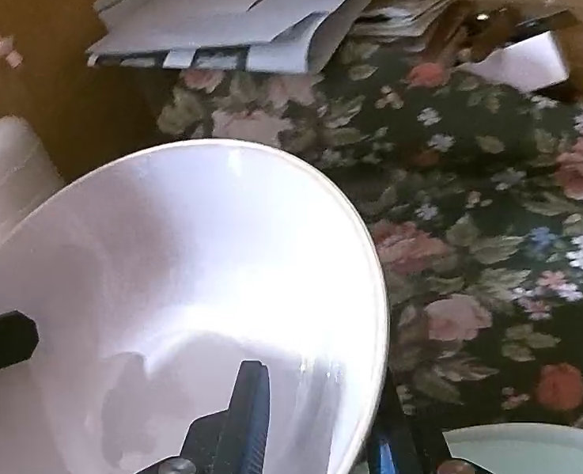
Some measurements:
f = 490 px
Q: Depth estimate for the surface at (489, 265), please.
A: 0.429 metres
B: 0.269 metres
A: B
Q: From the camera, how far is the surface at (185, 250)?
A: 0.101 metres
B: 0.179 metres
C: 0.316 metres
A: B
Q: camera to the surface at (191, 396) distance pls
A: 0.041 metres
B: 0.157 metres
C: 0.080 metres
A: B
